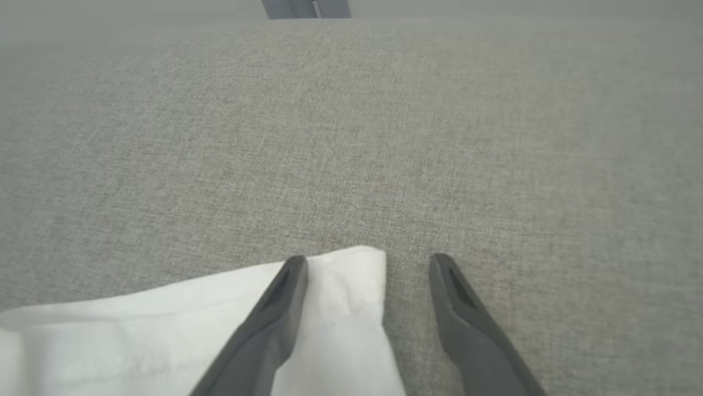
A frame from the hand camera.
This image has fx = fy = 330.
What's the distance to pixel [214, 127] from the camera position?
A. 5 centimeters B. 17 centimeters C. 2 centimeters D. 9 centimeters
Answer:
B
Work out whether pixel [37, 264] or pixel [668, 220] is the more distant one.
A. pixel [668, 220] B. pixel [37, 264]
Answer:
B
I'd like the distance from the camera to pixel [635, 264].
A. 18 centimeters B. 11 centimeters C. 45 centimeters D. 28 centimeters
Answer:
B
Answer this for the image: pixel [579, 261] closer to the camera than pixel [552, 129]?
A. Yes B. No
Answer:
A
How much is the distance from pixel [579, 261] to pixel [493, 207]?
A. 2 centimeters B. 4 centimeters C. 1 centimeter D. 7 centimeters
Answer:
B
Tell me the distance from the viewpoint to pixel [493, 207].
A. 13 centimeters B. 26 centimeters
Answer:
A
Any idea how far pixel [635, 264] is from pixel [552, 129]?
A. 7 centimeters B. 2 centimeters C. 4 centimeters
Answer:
A
